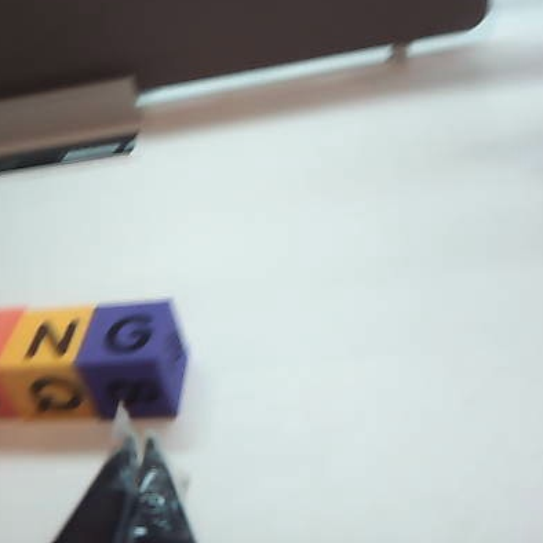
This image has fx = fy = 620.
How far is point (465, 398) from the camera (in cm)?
34.0
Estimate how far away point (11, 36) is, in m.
0.754
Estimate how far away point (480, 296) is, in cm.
40.0
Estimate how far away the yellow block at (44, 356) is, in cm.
37.4
